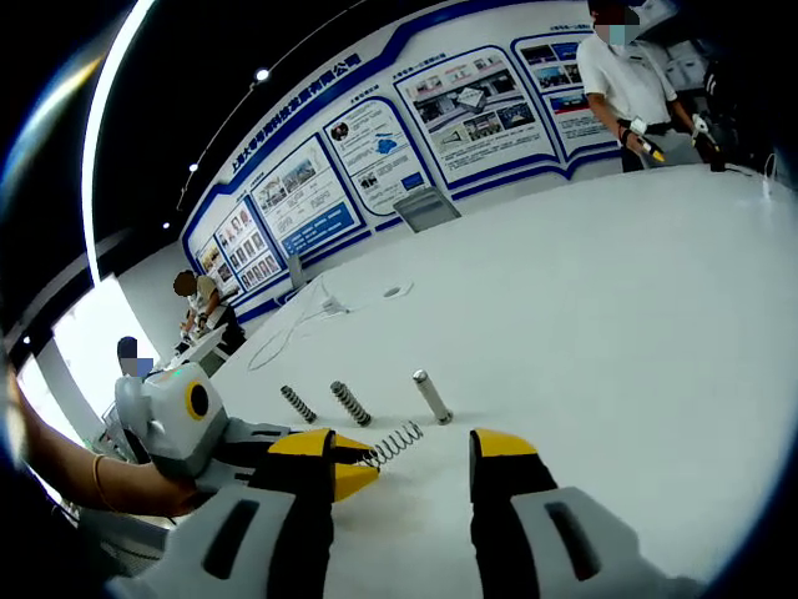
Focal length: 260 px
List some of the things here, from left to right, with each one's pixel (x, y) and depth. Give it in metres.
1. information poster board: [213, 265]; 3.426 m
2. information poster board: [251, 256]; 3.058 m
3. information poster board: [303, 204]; 2.440 m
4. information poster board: [379, 157]; 1.995 m
5. metal pin: [422, 378]; 0.196 m
6. grey laptop: [424, 209]; 1.544 m
7. information poster board: [473, 110]; 1.557 m

